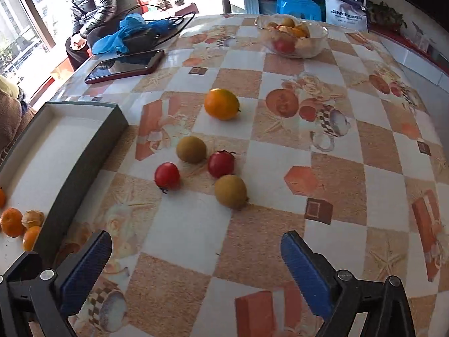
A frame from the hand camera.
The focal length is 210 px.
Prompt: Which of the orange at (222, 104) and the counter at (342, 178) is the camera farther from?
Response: the orange

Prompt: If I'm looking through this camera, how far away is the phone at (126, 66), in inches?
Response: approximately 12.9in

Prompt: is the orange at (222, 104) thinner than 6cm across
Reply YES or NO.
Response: YES

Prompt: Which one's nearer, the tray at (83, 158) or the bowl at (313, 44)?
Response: the tray

